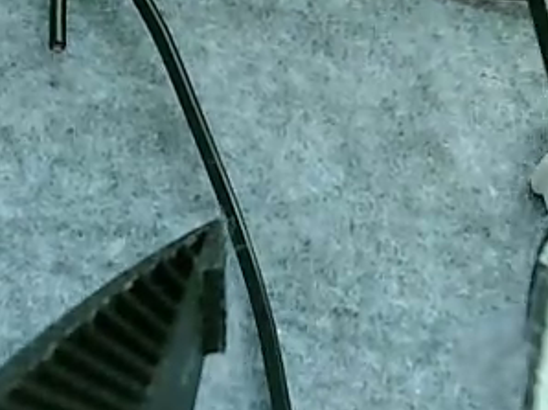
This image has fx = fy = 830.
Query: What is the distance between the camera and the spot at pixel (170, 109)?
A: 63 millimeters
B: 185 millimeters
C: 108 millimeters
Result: B: 185 millimeters
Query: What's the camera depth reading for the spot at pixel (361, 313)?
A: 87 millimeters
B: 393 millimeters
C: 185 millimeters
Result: C: 185 millimeters
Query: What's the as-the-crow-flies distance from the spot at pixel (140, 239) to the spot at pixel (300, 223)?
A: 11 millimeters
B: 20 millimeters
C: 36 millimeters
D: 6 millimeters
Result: C: 36 millimeters
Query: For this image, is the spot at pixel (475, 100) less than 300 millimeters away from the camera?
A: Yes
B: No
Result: A: Yes
